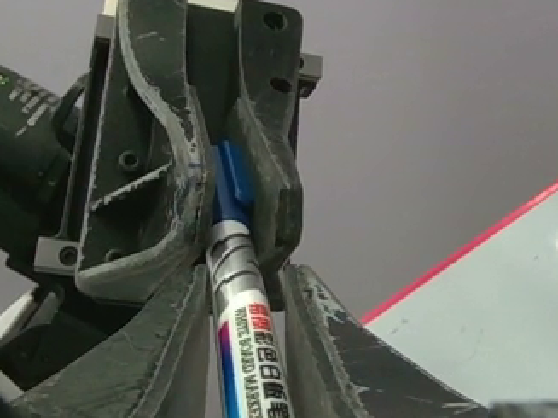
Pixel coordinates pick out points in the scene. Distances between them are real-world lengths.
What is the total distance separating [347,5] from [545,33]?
0.609ft

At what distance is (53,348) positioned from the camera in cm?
33.3

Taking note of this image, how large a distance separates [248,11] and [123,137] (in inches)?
2.31

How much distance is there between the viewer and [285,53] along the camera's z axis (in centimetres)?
23.5

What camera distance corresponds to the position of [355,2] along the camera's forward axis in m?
0.645

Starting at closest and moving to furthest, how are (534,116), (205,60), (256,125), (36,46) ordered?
(256,125)
(205,60)
(36,46)
(534,116)

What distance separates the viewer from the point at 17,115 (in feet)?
0.958

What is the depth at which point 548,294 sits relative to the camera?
21.21 inches

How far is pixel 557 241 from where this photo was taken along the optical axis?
1.802 feet

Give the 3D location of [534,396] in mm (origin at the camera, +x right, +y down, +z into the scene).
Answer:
(173, 127, 519)

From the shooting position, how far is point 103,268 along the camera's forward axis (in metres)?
0.194

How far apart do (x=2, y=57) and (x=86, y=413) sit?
2.034ft

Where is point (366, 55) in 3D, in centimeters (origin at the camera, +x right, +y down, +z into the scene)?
(7.7, -13.9, 66.3)

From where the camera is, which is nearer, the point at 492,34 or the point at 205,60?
the point at 205,60

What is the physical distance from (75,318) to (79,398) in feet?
0.844

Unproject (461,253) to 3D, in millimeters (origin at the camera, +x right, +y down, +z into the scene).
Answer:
(140, 33, 583)

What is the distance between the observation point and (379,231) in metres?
0.726

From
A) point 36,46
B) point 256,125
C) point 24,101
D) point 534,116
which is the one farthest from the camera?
point 534,116

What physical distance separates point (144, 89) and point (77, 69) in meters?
0.477

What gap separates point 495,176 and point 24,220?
1.709 ft

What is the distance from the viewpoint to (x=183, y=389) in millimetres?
102

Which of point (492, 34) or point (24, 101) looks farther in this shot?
point (492, 34)

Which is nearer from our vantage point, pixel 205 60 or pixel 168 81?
pixel 168 81
